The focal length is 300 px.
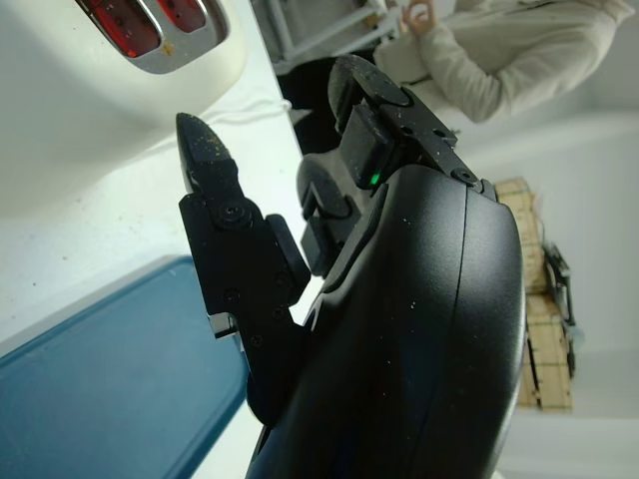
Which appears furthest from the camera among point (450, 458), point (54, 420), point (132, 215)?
point (132, 215)

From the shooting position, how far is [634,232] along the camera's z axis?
8.502 feet

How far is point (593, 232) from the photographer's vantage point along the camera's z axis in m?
2.72

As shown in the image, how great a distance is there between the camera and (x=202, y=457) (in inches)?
10.29

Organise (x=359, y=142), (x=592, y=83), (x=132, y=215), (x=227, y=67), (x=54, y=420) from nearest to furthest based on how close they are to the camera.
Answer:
(x=359, y=142)
(x=227, y=67)
(x=54, y=420)
(x=132, y=215)
(x=592, y=83)

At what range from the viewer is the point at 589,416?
282.9cm

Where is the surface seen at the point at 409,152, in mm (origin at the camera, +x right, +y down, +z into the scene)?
(32, -26, 93)

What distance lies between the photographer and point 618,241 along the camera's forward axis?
2.66 m

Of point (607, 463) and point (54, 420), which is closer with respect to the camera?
point (54, 420)

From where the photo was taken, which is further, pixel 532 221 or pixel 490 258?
pixel 532 221

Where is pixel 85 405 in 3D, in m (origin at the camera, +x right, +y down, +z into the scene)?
(-0.152, 0.117, 0.201)

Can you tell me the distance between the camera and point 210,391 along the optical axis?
286mm

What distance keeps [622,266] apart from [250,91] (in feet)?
12.35

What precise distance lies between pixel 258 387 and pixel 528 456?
4.29 meters

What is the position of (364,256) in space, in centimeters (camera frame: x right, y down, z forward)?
(1.2, 0.5, 6.6)

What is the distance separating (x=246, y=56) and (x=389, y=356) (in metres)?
0.17

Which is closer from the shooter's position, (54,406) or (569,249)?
(54,406)

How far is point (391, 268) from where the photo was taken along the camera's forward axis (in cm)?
6.0

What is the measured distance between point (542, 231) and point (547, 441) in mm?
2122

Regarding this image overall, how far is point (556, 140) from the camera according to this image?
9.051ft

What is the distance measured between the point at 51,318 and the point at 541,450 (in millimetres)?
4274

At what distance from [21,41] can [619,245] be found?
3.90 meters

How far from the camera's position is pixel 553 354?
2908 millimetres
